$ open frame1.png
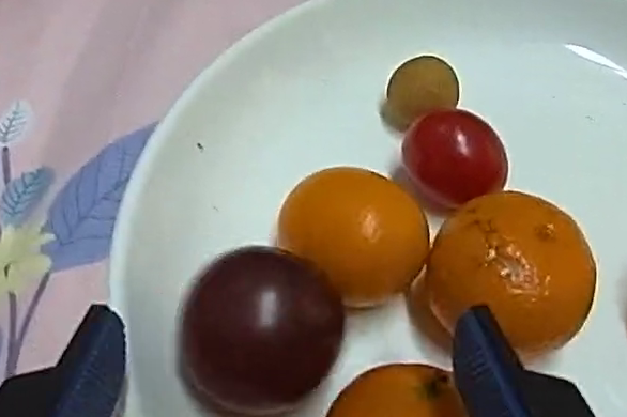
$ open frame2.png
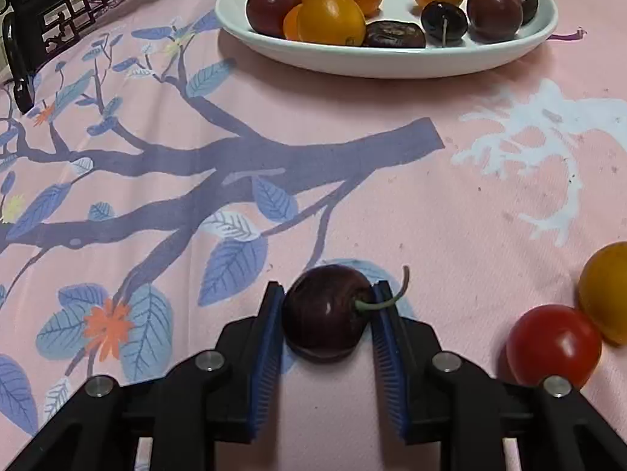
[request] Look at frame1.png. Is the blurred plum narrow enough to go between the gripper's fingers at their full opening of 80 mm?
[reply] yep
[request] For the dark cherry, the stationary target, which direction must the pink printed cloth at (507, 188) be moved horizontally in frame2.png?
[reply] left
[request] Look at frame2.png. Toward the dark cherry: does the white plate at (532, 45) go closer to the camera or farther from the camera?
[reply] closer
